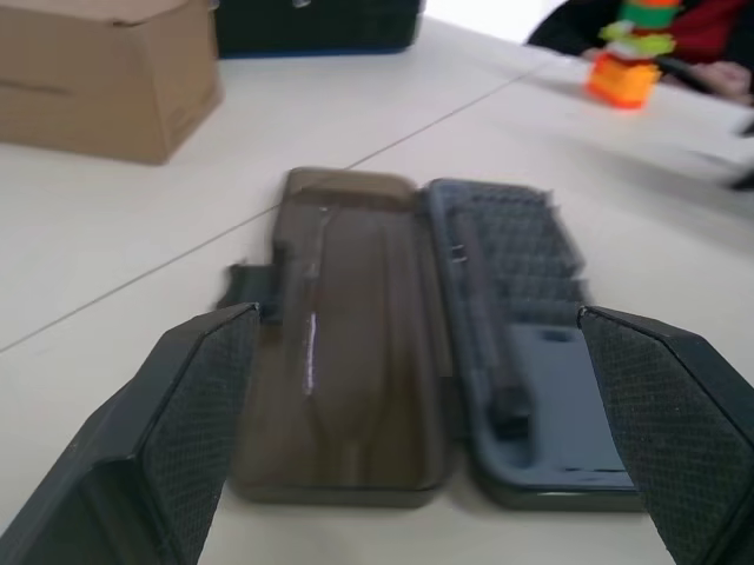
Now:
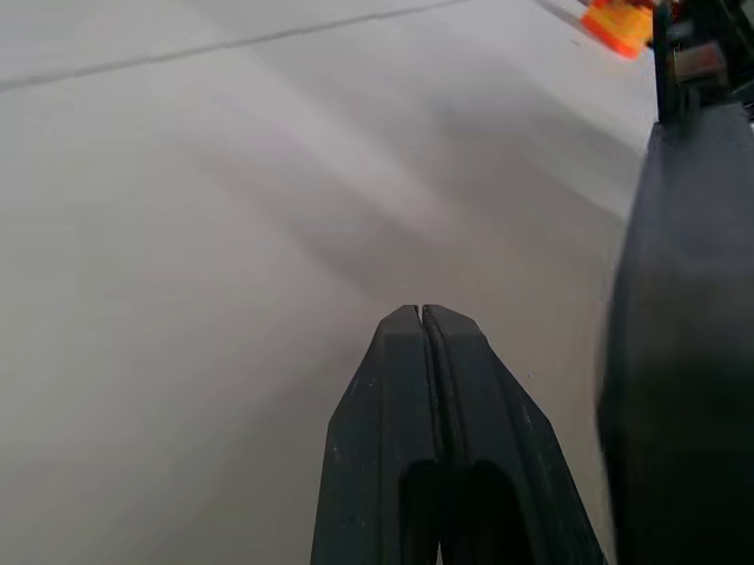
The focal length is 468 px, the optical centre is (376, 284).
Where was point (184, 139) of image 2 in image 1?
[207, 305]
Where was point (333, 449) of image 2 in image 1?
on the gripper
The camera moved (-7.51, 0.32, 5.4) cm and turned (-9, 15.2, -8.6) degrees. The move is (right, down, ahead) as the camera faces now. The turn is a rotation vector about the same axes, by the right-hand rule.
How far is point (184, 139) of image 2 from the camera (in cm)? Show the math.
Match in image 1: (207, 305)
Lens distortion: small
Corrected for the turn = (207, 305) rotated by (9, -15.2, 8.6) degrees = (50, 189)
Parallax in x = 50 − 184 = -134 px
Pixels from centre = 50 − 376 = -326 px
Depth = (focal length × move right − pixels from centre × move ahead) ÷ parallax = (468 × (-7.51) − (-326) × 5.4) ÷ (-134) = (-3514.68 − (-1760.4)) ÷ (-134) = -1754.28 ÷ (-134) = 13.1 cm
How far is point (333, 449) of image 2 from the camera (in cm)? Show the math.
Match in image 1: it moves with the camera, so can't triangulate
Depth by eye ≈ 6.1 cm
